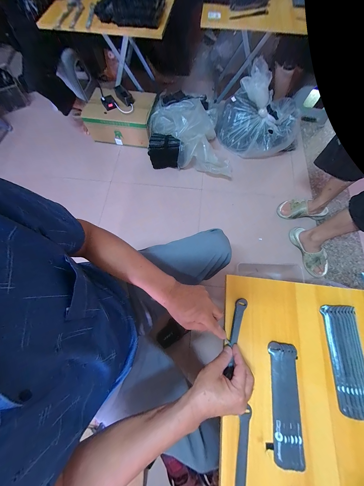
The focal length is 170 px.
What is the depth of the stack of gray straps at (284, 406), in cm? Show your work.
Edges: (280, 342), (290, 470)
Real size ≈ 26.0 cm
Size in the image = √((290 - 280)² + (470 - 342)²) = 128 px
Depth = focal length · real size / size in the image = 170 · 26.0 / 128 = 34.5 cm
